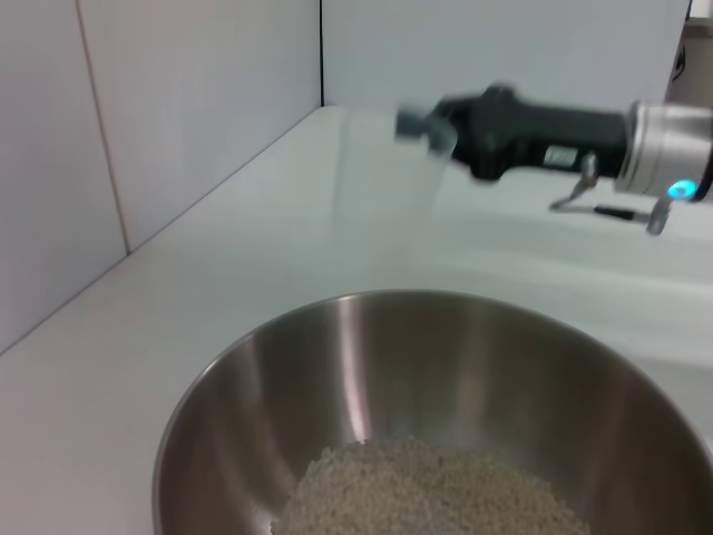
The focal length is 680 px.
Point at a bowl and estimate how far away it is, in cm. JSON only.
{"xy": [479, 373], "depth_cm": 37.9}
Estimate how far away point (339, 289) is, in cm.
52.5
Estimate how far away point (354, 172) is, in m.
0.702
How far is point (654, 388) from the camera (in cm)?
32.0
